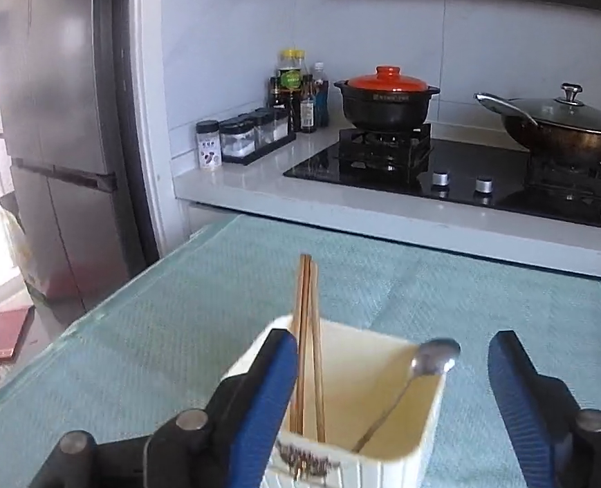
- Of the spot at 62,308 and the spot at 115,298, is the latter farther from the camera? Yes or no?
- No
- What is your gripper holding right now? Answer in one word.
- Nothing
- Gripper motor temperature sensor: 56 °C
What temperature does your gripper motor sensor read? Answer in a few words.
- 56 °C
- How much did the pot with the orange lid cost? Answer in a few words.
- Can't tell from the photo
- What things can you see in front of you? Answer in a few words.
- Chopsticks, spoon, container, pots, stove, condiments, fridge
- distance from camera to the spot at 403,49, in m?
- Roughly 1.109 m
- depth from camera for the shiny metal spoon at pixel 437,355
[m]
- Roughly 0.322 m
- is the spot at 137,379 more distant from the lens than the spot at 438,150
Yes or no?
- No
